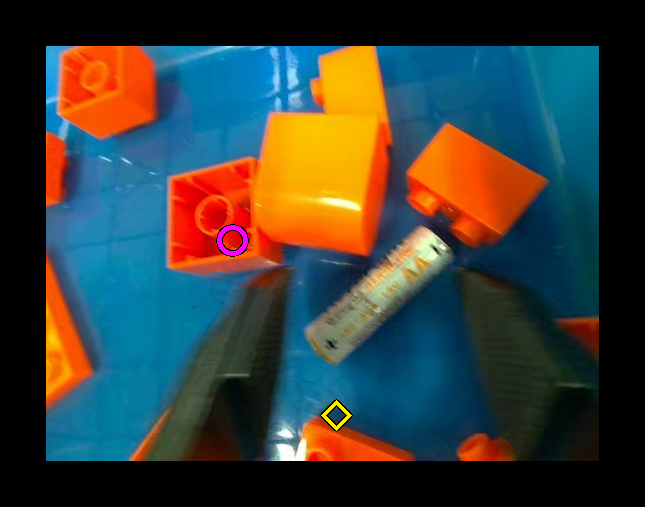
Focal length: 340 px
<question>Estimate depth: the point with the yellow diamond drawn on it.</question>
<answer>10.6 centimetres</answer>
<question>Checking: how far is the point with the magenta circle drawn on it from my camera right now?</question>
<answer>11.1 centimetres</answer>
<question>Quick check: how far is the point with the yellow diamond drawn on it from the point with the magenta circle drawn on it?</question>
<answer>6.4 centimetres</answer>
